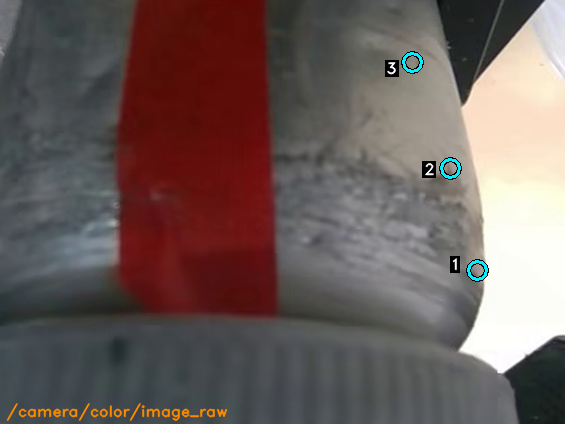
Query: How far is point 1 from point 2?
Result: Approximately 11 mm
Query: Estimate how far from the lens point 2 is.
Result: Approximately 55 mm
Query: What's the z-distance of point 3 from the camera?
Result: Approximately 54 mm
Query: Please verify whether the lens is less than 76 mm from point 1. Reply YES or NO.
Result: YES
